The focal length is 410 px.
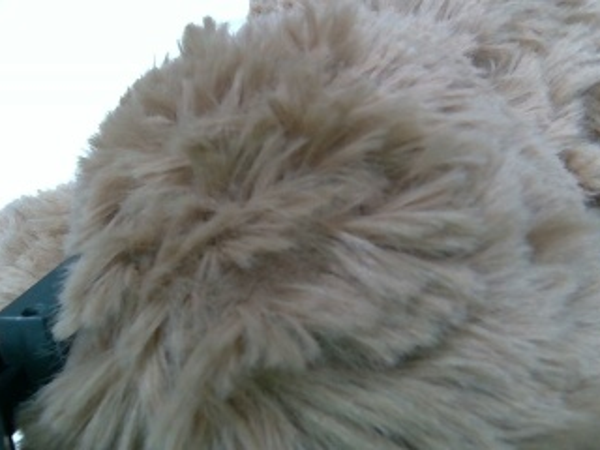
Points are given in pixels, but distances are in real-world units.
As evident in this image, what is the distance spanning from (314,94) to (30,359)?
0.199 ft

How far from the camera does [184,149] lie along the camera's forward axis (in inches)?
2.24

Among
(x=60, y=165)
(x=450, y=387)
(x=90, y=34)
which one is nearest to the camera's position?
(x=450, y=387)

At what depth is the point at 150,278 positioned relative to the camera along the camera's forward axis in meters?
0.05

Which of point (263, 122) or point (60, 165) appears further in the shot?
point (60, 165)

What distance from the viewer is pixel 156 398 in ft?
0.16

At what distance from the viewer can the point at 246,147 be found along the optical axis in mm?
56

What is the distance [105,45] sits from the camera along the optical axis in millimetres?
243

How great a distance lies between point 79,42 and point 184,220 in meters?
0.25

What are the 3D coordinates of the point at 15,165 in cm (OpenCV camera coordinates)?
(-13.9, -2.9, 19.8)

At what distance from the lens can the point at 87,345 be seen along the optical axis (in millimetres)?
56

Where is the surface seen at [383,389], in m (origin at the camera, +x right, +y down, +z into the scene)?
(0.010, 0.019, 0.047)

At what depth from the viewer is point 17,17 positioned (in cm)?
26.4

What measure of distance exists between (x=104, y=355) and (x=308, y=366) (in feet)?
0.09

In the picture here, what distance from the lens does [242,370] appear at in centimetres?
4.8

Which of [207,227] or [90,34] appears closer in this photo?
[207,227]

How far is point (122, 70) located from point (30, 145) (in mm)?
64
